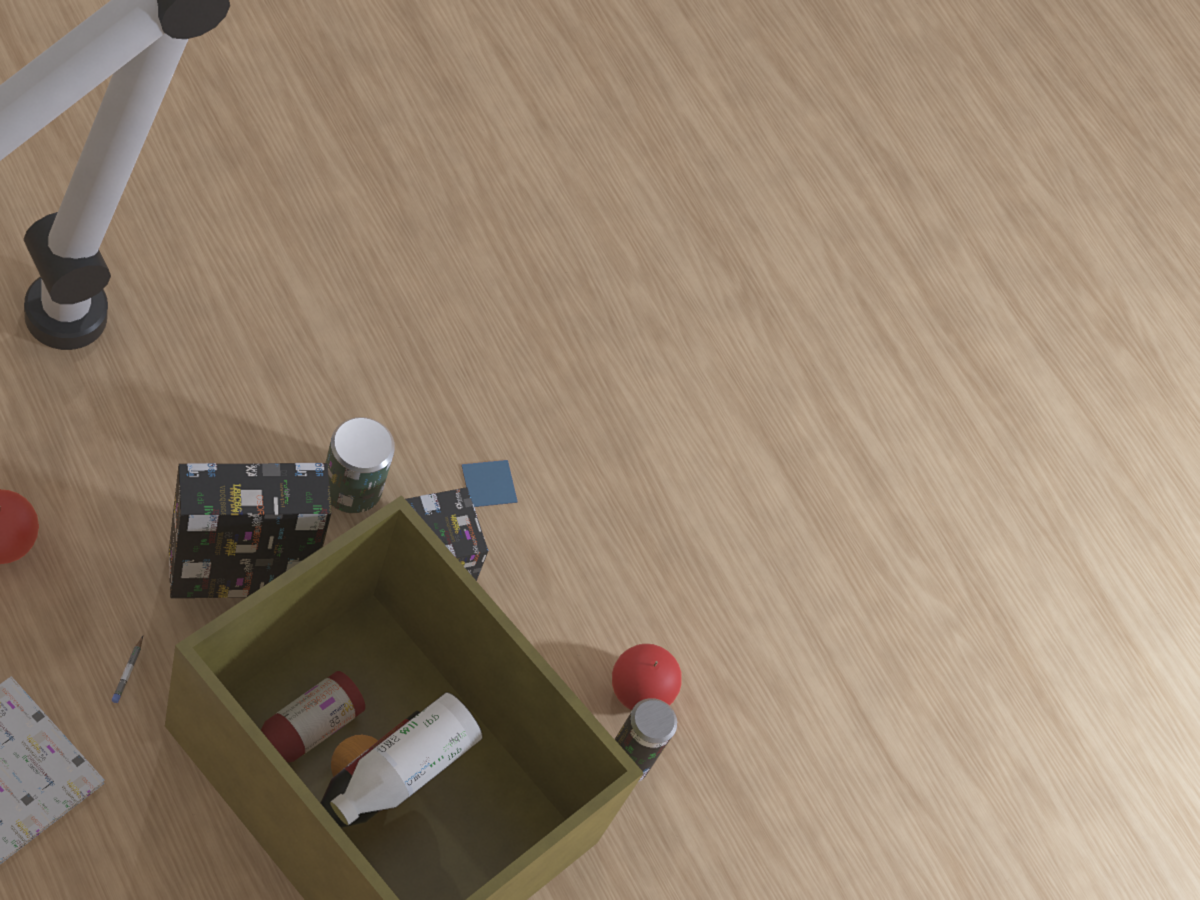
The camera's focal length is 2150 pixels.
Determine whether pixel column 108, row 770 is located at a distance greater than 4 ft from the camera.
Answer: Yes
Determine whether the box located at column 244, row 525 is located at a distance greater than 3.2 ft from the camera.
Answer: Yes
Determine whether pixel column 924, row 138 is located at a distance greater than 5.7 ft from the camera.
Answer: Yes
Determine whether pixel column 961, row 417 is located at a distance greater than 5 ft from the camera.
Answer: Yes
Determine whether pixel column 1019, row 162 is located at a distance greater than 20 ft from the camera.
Answer: No
Determine whether the can located at column 358, row 464 is located at a distance greater than 6 ft from the camera.
Answer: Yes
